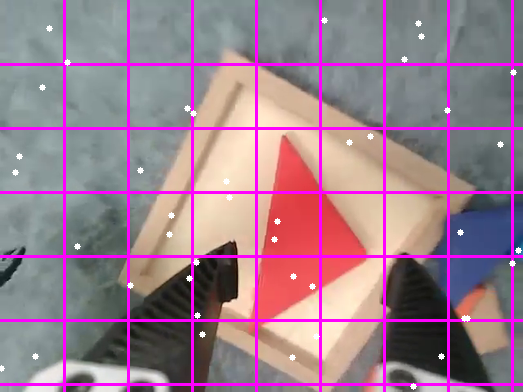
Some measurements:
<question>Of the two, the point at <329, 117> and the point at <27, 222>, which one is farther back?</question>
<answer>the point at <27, 222></answer>
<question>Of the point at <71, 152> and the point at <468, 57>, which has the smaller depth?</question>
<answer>the point at <468, 57></answer>
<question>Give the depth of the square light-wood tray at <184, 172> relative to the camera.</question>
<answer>around 18.2cm</answer>
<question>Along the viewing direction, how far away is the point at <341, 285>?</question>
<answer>around 18.5cm</answer>
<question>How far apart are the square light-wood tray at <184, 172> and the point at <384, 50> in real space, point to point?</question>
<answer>around 10.8cm</answer>
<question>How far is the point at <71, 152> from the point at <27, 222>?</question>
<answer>around 4.8cm</answer>
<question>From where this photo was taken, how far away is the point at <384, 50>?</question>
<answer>around 16.6cm</answer>
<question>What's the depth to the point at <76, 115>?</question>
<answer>around 19.0cm</answer>
